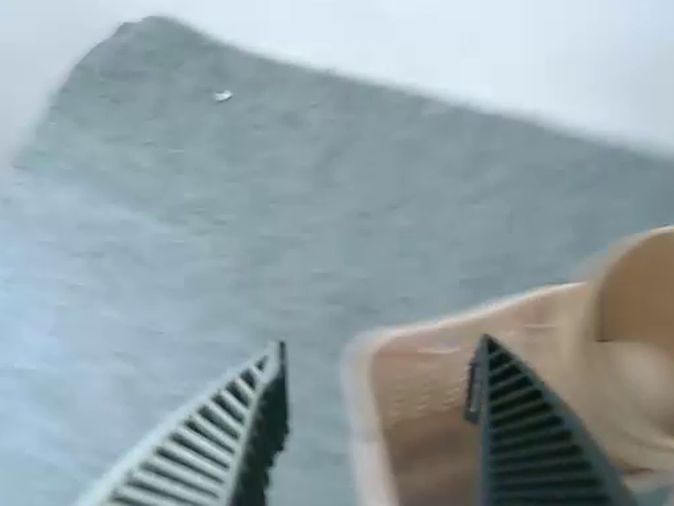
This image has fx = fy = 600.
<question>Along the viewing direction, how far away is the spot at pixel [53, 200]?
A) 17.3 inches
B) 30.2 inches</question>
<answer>A</answer>
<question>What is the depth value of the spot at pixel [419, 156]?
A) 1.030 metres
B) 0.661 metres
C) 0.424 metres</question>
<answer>C</answer>
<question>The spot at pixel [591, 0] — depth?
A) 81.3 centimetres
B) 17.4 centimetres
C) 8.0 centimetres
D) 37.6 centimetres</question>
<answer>D</answer>
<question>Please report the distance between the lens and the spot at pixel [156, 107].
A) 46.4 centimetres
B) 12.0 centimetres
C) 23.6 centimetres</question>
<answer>A</answer>
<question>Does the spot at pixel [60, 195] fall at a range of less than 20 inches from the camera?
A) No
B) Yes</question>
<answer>B</answer>
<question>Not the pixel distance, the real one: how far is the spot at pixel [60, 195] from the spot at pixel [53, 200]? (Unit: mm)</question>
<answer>6 millimetres</answer>
